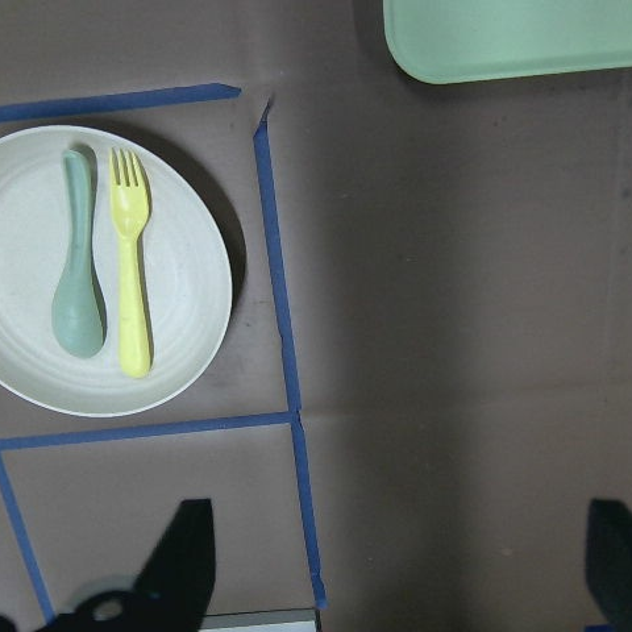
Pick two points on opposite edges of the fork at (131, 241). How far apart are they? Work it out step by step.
True size ≈ 16.1 cm
Edges: (126, 151), (139, 377)
Size in the image = √((139 − 126)² + (377 − 151)²) = 226 px
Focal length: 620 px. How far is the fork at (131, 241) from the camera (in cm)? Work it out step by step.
Distance = focal length × true size / size in the image = 620 × 16.1 / 226 = 44.2 cm
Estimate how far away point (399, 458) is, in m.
0.499
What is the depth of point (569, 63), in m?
0.396
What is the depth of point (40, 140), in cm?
39.3
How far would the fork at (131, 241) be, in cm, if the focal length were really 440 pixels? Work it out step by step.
Distance = focal length × true size / size in the image = 440 × 16.1 / 226 = 31.3 cm
